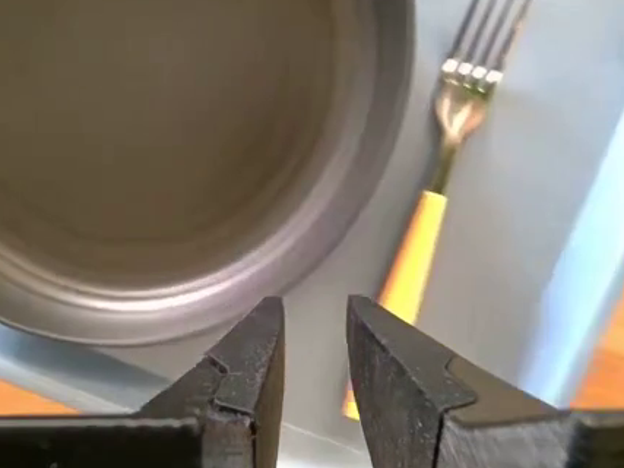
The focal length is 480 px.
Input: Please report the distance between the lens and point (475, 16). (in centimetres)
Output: roughly 21.8 centimetres
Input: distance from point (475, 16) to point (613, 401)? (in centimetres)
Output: roughly 19.5 centimetres
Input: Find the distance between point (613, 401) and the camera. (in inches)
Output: roughly 9.5 inches
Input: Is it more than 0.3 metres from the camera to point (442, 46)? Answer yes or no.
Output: no
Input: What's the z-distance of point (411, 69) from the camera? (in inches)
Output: roughly 7.3 inches
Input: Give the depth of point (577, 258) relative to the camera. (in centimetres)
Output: roughly 22.6 centimetres
